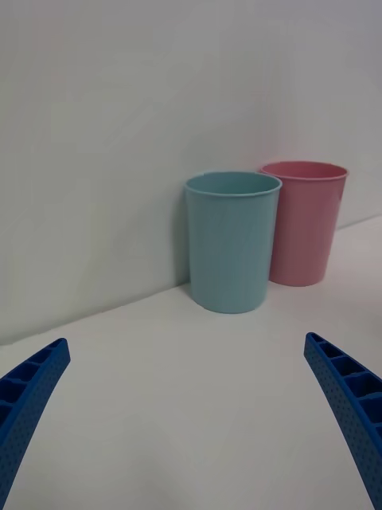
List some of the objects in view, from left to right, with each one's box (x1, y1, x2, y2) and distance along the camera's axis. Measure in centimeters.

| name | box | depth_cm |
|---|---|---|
| light blue cup | [185, 171, 282, 313] | 48.0 |
| pink cup | [260, 161, 348, 286] | 54.7 |

